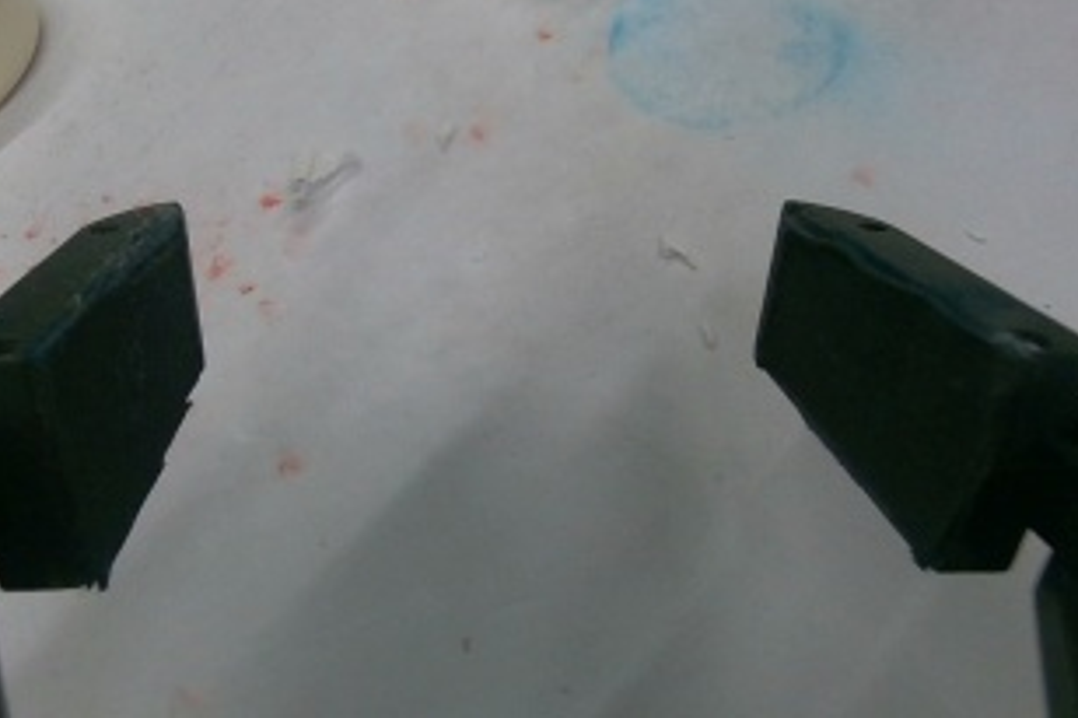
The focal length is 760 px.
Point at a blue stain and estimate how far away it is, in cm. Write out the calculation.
Location: (733, 43)
Endpoints: (610, 40), (852, 40)
Size in pixels = 852 - 610 = 242 px
True size ≈ 4.6 cm
Distance from the camera = focal length * true size / size in pixels = 760 * 4.6 / 242 = 14.4 cm
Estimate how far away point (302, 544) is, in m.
0.12
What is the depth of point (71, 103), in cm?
19.2
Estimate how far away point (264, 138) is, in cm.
16.9
